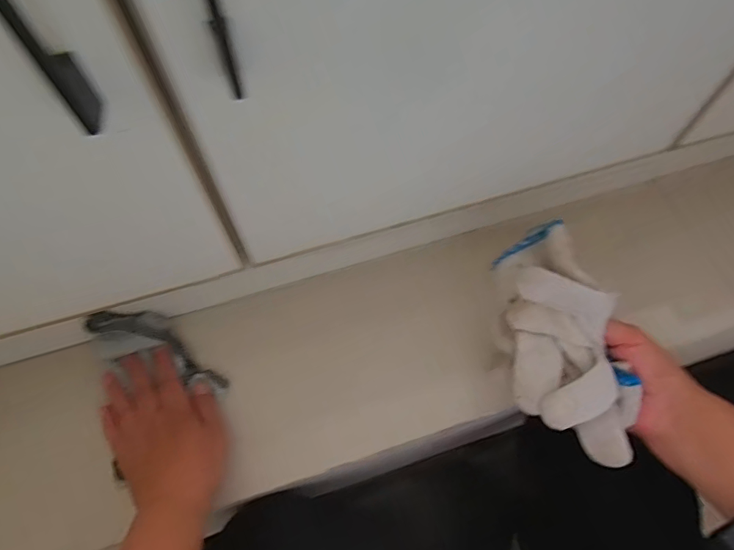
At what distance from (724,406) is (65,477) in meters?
0.63

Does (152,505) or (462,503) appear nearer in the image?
(152,505)

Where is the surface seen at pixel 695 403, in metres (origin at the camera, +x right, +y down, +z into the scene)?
(0.238, 0.093, 0.351)

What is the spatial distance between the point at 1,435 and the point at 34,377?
0.07 m

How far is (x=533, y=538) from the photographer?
0.51 m

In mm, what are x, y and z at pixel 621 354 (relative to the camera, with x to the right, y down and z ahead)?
(197, 62, 375)

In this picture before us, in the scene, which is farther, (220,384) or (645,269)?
(645,269)

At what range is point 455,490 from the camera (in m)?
0.54

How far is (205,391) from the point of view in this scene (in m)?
0.43

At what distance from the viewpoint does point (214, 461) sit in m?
0.38

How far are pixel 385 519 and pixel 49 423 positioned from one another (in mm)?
389

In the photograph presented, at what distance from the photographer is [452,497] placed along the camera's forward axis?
538 millimetres

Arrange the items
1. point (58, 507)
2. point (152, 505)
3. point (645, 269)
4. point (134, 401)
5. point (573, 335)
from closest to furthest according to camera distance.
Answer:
point (152, 505) < point (573, 335) < point (134, 401) < point (58, 507) < point (645, 269)

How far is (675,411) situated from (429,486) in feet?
0.91

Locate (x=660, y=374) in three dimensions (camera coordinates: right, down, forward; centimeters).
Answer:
(21.9, 7.5, 36.3)

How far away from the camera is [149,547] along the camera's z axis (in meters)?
0.31

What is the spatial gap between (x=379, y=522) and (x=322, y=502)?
0.214 feet

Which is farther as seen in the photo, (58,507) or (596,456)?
(58,507)

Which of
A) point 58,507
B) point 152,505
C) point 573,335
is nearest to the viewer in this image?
point 152,505

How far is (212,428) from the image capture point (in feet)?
1.32

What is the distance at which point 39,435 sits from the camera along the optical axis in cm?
53.1

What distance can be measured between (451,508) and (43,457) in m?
0.45

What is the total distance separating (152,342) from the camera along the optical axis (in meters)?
0.46
